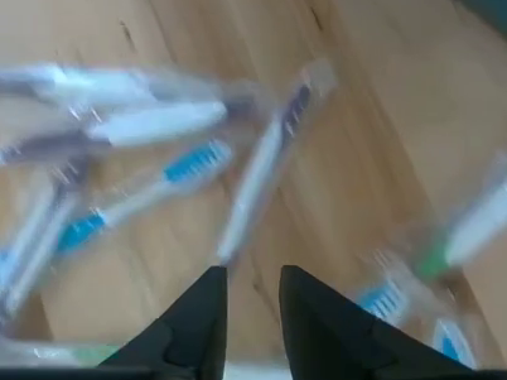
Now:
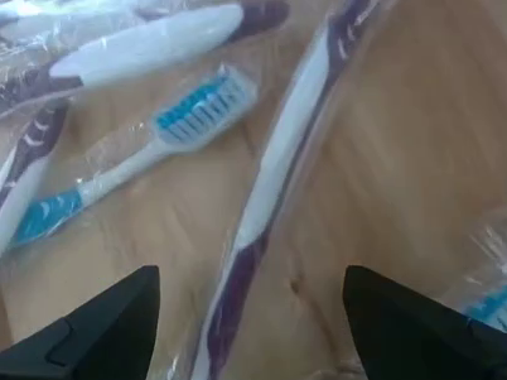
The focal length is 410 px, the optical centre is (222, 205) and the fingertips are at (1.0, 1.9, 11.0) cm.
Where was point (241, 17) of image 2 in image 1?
[225, 112]
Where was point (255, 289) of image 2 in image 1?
[229, 287]
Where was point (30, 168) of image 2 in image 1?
[67, 200]
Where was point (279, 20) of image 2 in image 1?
[249, 113]
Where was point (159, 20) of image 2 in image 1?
[168, 108]
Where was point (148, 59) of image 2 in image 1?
[160, 133]
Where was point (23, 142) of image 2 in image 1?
[60, 180]
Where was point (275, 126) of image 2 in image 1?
[245, 179]
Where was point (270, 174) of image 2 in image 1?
[241, 211]
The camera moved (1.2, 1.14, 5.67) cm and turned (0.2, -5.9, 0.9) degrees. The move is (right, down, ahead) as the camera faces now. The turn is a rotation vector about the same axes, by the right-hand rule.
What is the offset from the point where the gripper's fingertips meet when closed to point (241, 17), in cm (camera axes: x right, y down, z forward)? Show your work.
Match in image 1: (225, 112)
Lens distortion: small
Without the rotation = (225, 112) rotated by (-0.2, 5.9, -0.9) degrees = (266, 113)
Parallax in y = 113 − 17 = 96 px
Pixels from centre = 113 − 205 = -92 px
Depth = (focal length × move down − pixels from centre × move ahead) ÷ parallax = (410 × 1.14 − (-92) × 5.67) ÷ 96 = (467.4 − (-521.64)) ÷ 96 = 989.04 ÷ 96 = 10.3 cm
Right of the camera = (x − centre x) × depth ÷ focal length = (241 − 222) × 10.3 ÷ 410 = 0.5 cm
Down from the camera = (y − centre y) × depth ÷ focal length = (17 − 205) × 10.3 ÷ 410 = -4.7 cm
From the fingertips = (right, down, depth) − fingertips = (0.5, -4.7, 10.3) − (1.0, 1.9, 11.0) = (-0.5, -6.6, -0.7) cm
Between the fingers? no
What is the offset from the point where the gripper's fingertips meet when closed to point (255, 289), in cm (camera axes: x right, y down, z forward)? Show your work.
Match in image 1: (229, 287)
Lens distortion: small
Without the rotation = (229, 287) rotated by (-0.2, 5.9, -0.9) degrees = (273, 289)
Parallax in x = 273 − 255 = 18 px
Pixels from centre = 273 − 222 = 51 px
Depth = (focal length × move right − pixels from centre × move ahead) ÷ parallax = (410 × 1.2 − 51 × 5.67) ÷ 18 = (492 − 289.17) ÷ 18 = 202.83 ÷ 18 = 11.3 cm
Right of the camera = (x − centre x) × depth ÷ focal length = (255 − 222) × 11.3 ÷ 410 = 0.9 cm
Down from the camera = (y − centre y) × depth ÷ focal length = (289 − 205) × 11.3 ÷ 410 = 2.3 cm
From the fingertips = (right, down, depth) − fingertips = (0.9, 2.3, 11.3) − (1.0, 1.9, 11.0) = (-0.1, 0.4, 0.3) cm
Between the fingers? yes
